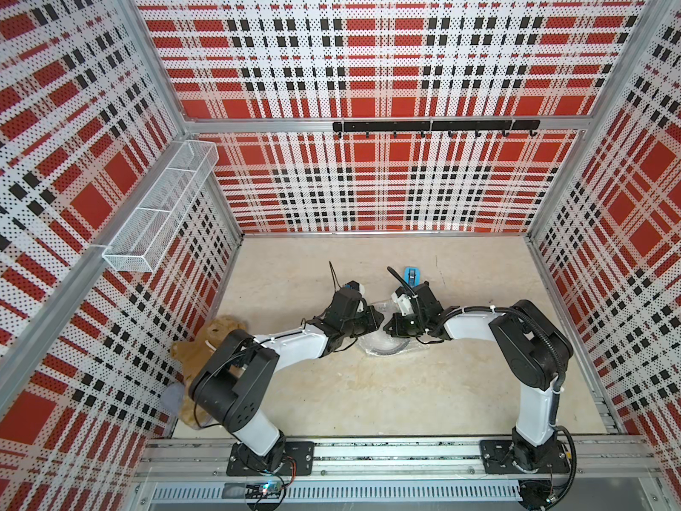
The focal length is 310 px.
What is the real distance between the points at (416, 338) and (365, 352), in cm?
15.6
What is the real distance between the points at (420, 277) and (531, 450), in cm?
57.2
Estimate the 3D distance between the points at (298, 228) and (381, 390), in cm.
73.1
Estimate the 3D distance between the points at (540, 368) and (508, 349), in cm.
5.3
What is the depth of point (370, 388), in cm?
86.6
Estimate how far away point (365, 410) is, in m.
0.830
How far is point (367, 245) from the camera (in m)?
1.208
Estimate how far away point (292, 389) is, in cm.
86.1
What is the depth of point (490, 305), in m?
0.592
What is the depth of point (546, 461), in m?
0.690
